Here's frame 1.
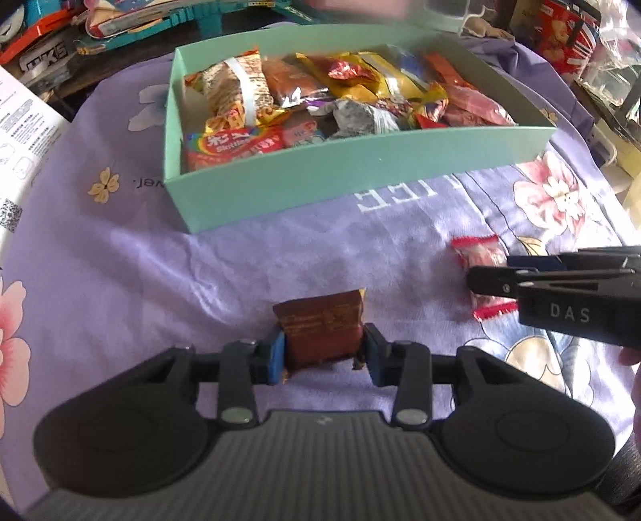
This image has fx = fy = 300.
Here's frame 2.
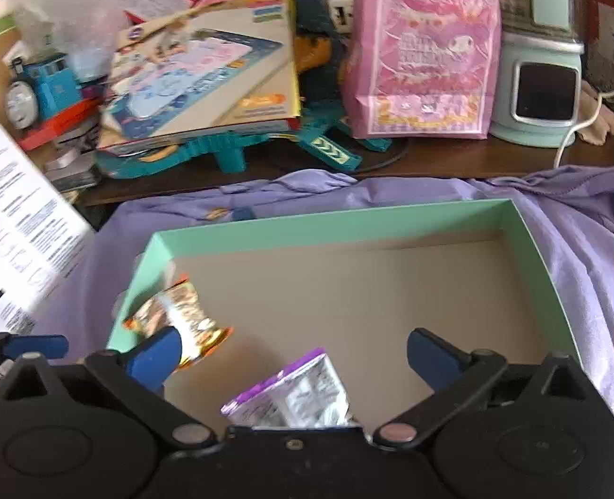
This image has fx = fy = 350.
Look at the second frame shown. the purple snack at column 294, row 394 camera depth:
24.7 cm
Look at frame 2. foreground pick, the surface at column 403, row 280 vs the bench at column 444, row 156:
The surface at column 403, row 280
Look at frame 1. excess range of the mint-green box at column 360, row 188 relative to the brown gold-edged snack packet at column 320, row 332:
9.0 cm
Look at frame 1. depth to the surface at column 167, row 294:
17.7 cm
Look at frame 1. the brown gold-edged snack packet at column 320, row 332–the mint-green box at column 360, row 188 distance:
13.1 cm
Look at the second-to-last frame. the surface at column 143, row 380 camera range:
7.1 cm
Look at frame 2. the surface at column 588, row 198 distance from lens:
34.6 cm
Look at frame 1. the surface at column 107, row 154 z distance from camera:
23.8 cm
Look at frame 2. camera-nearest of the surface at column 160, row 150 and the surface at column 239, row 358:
The surface at column 239, row 358
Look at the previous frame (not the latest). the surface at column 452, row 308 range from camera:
18.9 cm
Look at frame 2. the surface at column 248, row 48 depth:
43.8 cm
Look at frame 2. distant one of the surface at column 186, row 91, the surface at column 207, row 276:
The surface at column 186, row 91
